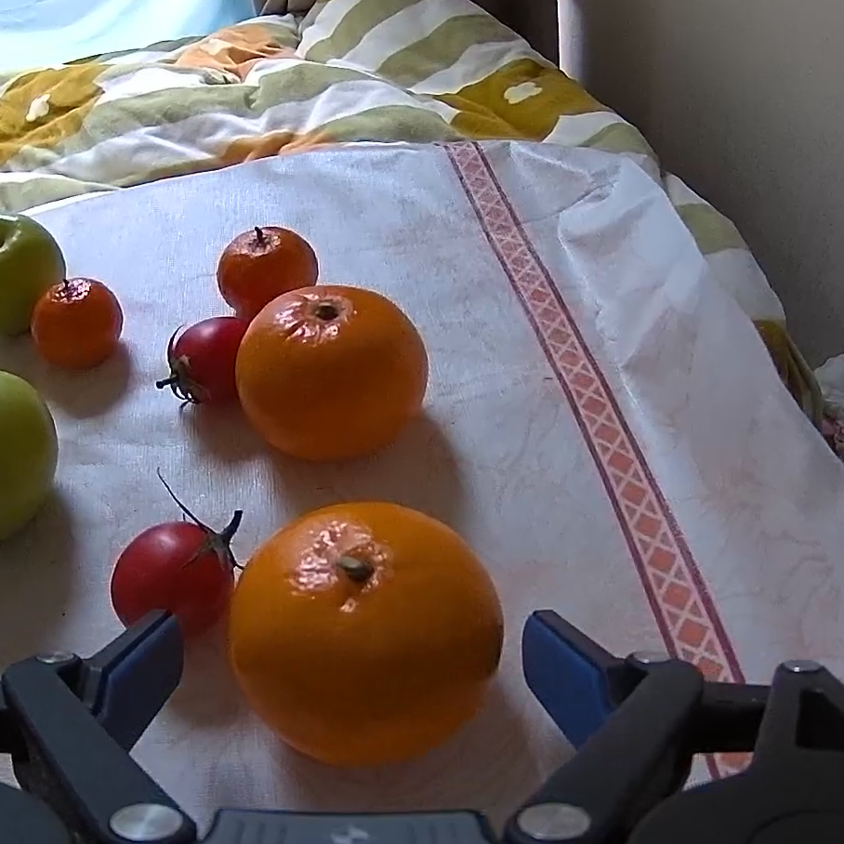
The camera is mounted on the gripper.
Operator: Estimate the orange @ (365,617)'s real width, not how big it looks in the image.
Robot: 2.3 inches
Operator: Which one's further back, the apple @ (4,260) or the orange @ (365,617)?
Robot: the apple
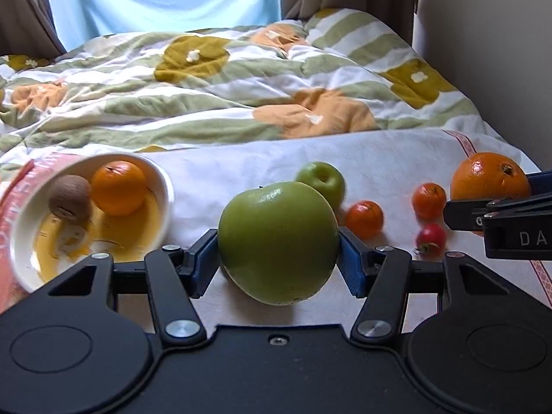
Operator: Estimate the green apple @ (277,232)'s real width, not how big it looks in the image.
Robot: 1.9 inches
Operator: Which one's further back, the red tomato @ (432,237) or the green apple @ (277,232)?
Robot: the red tomato
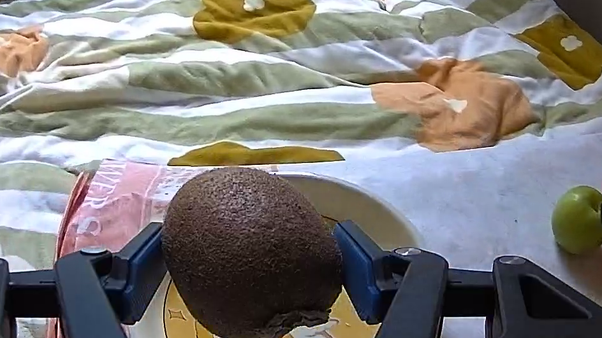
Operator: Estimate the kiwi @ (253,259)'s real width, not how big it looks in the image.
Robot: 1.8 inches
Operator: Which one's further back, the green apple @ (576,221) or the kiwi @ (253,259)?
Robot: the green apple
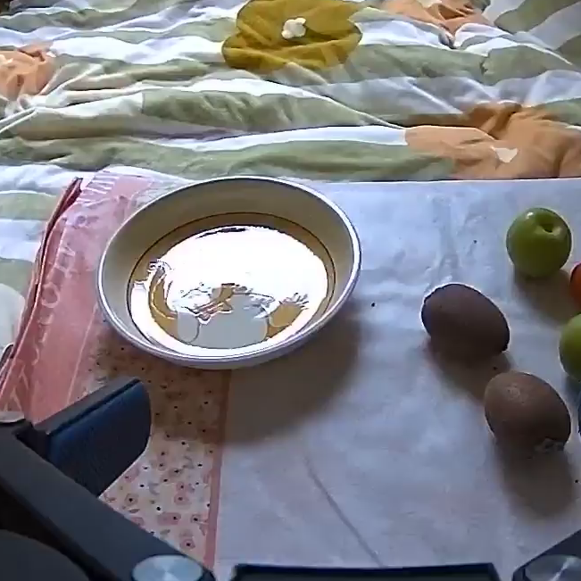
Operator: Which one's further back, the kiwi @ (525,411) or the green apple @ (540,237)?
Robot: the green apple
